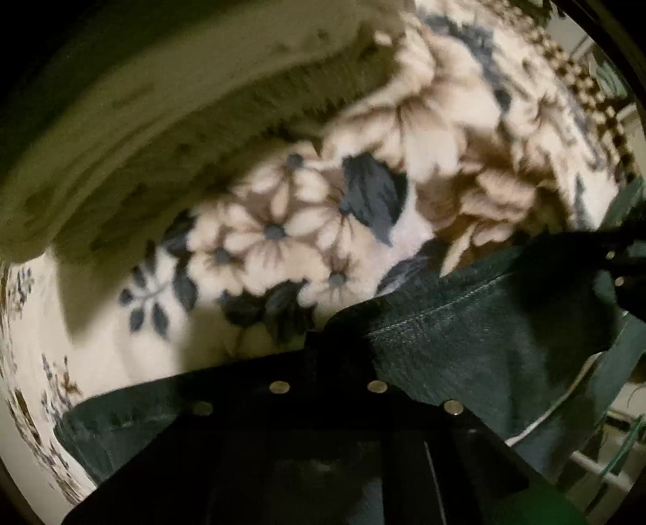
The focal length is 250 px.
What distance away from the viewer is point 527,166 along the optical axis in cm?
12.1

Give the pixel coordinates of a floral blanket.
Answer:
(283, 226)
